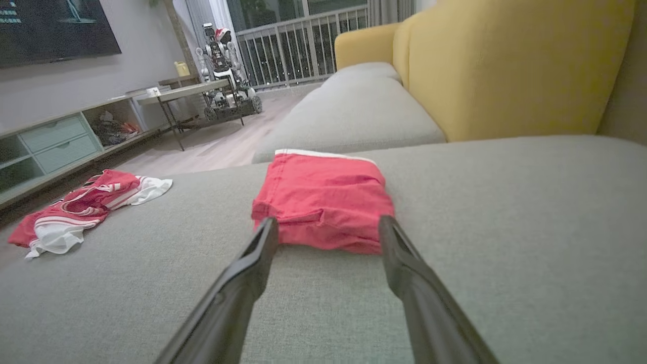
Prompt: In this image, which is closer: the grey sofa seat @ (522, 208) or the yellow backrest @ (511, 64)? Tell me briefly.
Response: The grey sofa seat.

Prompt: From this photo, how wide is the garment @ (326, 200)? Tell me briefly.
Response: 14.9 centimeters or so.

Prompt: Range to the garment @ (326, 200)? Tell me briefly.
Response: About 25.9 centimeters from the camera.

